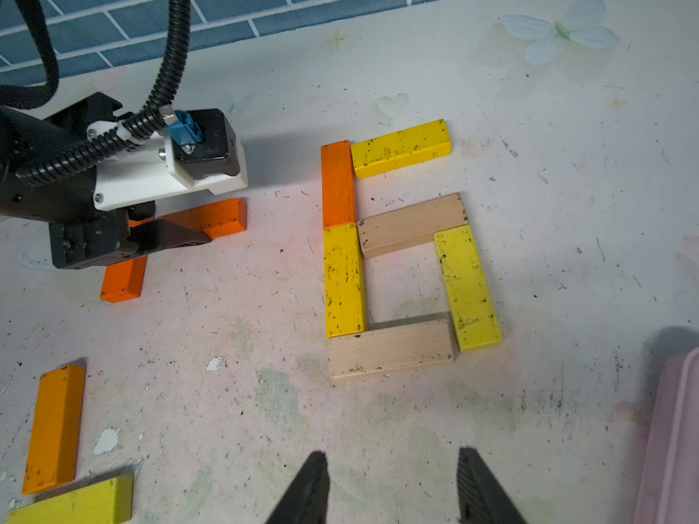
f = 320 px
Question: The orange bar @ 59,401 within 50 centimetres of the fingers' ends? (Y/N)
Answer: Y

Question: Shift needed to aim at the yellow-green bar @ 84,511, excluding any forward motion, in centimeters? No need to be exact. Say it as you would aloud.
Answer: Left: twenty-one centimetres and down: fifteen centimetres

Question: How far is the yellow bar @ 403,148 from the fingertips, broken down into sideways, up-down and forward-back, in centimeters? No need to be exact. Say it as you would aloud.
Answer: Right: two centimetres, up: six centimetres and forward: twenty-five centimetres

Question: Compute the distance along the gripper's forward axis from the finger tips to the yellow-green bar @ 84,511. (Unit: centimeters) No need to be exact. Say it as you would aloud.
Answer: Seven centimetres

